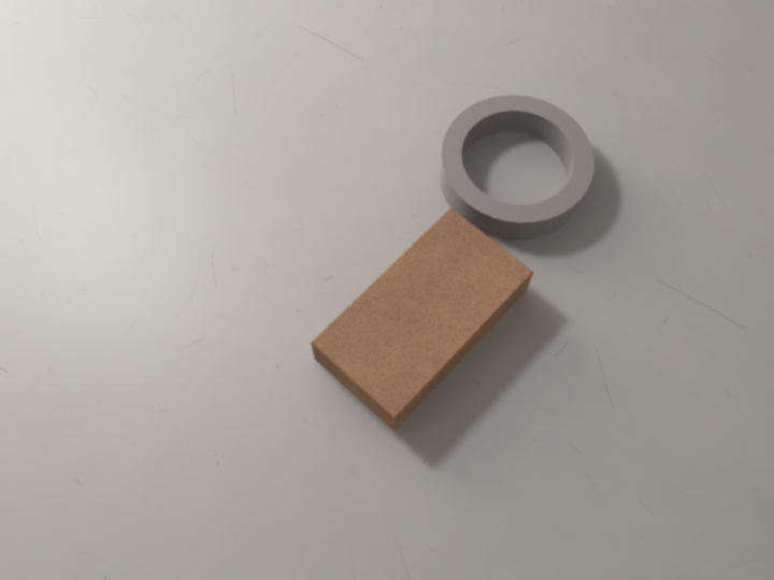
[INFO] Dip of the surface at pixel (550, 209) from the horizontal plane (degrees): 0°
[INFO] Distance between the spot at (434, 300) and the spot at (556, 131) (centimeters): 16.1 cm
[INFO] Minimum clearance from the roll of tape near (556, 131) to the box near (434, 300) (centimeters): 1.3 cm
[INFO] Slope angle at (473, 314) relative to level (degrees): 0°
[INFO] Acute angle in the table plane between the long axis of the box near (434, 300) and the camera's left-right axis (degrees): 47°
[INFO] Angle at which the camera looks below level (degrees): 65°
